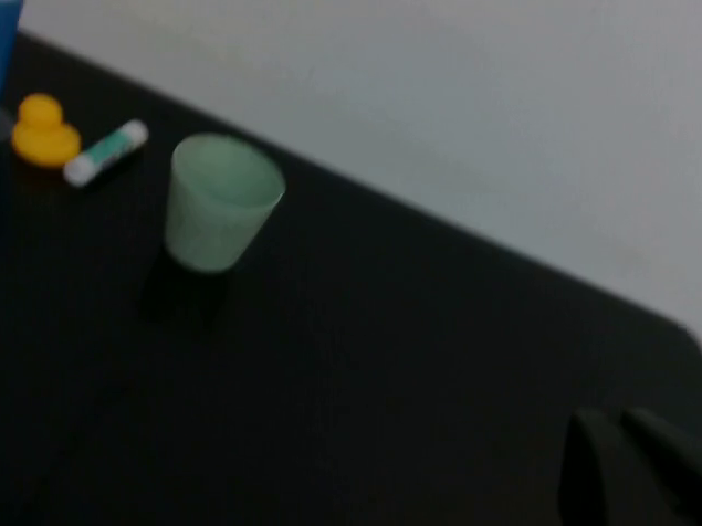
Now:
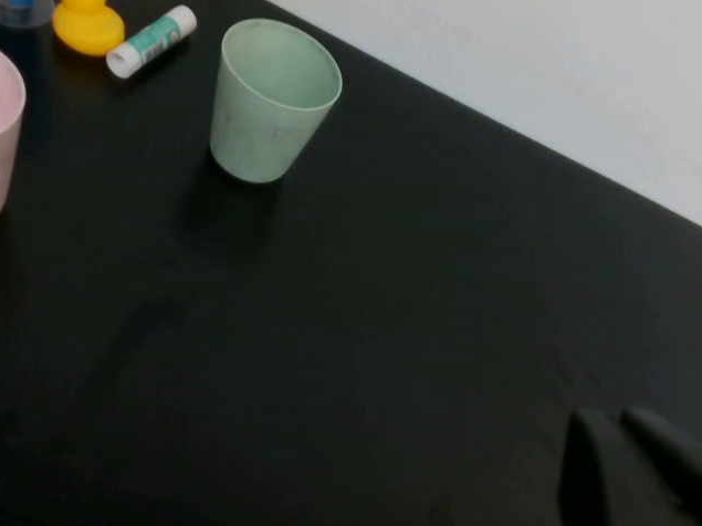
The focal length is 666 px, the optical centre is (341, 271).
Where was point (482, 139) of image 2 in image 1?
[418, 232]
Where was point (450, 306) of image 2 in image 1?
[396, 387]
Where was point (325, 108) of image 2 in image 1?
[270, 207]
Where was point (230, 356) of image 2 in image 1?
[184, 445]
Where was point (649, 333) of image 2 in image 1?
[584, 405]
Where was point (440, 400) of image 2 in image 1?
[391, 479]
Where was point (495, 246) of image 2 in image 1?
[436, 329]
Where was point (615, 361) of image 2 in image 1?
[554, 434]
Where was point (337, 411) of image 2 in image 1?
[291, 494]
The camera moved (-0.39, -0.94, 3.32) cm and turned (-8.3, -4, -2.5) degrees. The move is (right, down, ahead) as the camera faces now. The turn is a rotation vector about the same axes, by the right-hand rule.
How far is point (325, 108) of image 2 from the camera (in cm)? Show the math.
In image 1: (270, 207)
Lens distortion: small
Without the rotation = (270, 207) rotated by (8.3, 4, 2.5) degrees = (321, 106)
Parallax in x = 321 - 325 = -4 px, too small to triangulate
Estimated depth: about 48.0 cm
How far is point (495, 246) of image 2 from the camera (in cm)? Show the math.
In image 1: (436, 329)
Lens distortion: small
Without the rotation = (436, 329) rotated by (8.3, 4, 2.5) degrees = (483, 238)
Parallax in x = 483 - 495 = -12 px
Pixels from centre = 483 - 341 = 142 px
Depth = (focal length * move right - pixels from centre * move ahead) / parallax = (666 * (-0.39) - 142 * 3.32) / (-12) = (-259.74 - 471.44) / (-12) = -731.18 / (-12) = 60.9 cm
